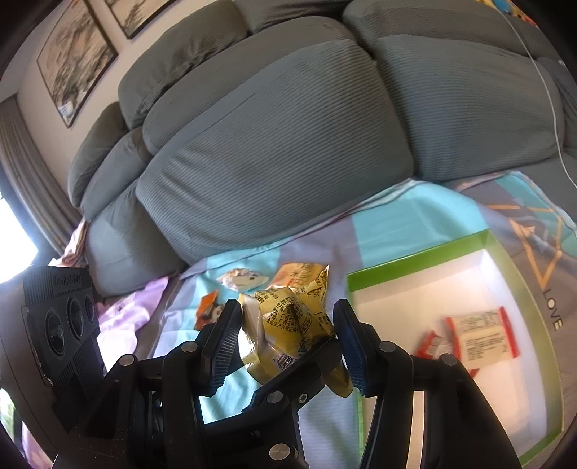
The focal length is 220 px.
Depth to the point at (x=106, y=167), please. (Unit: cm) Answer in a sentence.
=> The depth of the point at (x=106, y=167) is 62.9 cm.
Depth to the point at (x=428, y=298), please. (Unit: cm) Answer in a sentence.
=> The depth of the point at (x=428, y=298) is 24.1 cm.
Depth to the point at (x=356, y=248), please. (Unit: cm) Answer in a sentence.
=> The depth of the point at (x=356, y=248) is 37.4 cm.
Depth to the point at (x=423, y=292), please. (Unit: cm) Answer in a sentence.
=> The depth of the point at (x=423, y=292) is 25.1 cm.
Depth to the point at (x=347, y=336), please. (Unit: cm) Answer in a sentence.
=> The depth of the point at (x=347, y=336) is 9.2 cm.
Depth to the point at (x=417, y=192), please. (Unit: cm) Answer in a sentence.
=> The depth of the point at (x=417, y=192) is 38.2 cm.
